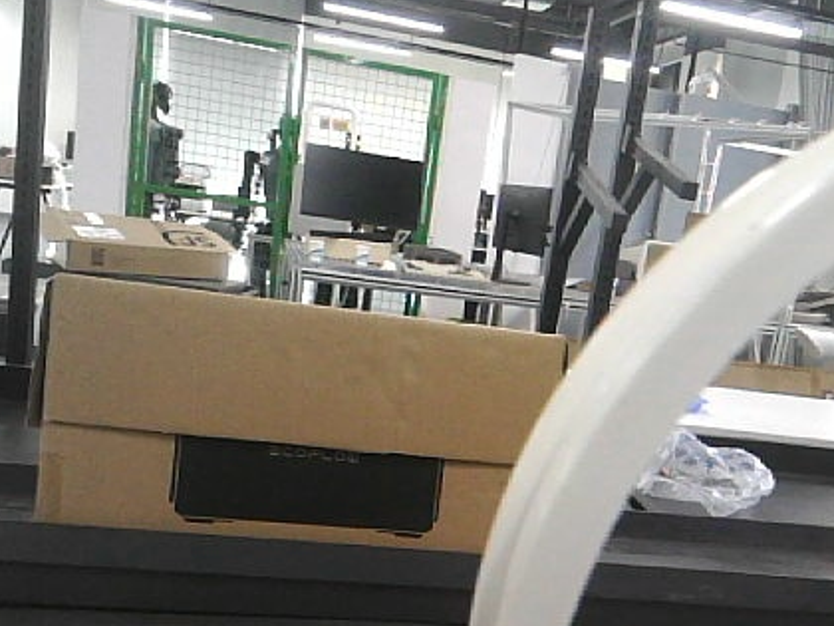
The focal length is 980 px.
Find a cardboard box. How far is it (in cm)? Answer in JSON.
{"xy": [201, 412], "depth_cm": 84.8}
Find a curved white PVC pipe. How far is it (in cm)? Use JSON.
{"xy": [793, 223], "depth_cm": 8.1}
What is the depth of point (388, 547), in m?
0.89
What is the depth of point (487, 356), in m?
0.90
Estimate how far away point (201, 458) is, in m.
0.86
